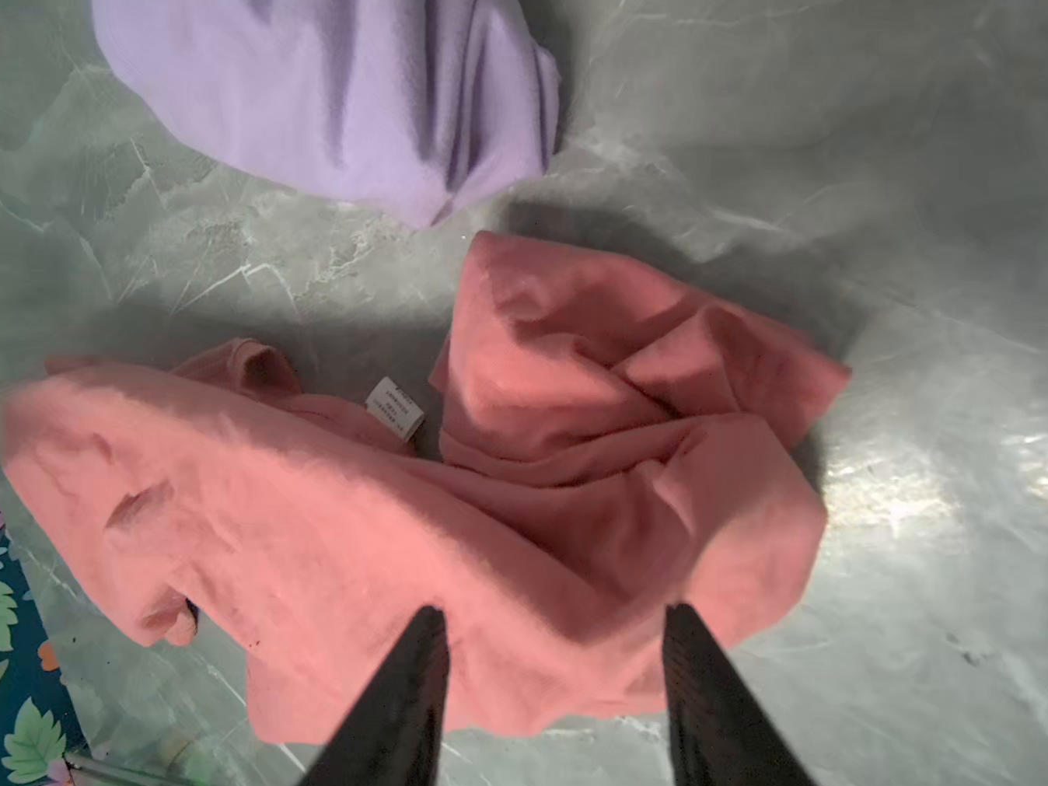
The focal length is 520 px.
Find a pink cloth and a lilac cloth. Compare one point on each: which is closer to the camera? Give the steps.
Pink cloth: at (617, 495), depth: about 14.8 cm
Lilac cloth: at (311, 26), depth: about 12.6 cm
Depths: 12.6 < 14.8
Answer: lilac cloth
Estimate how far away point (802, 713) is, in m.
0.178
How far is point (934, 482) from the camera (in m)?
0.147
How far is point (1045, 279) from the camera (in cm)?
12.9
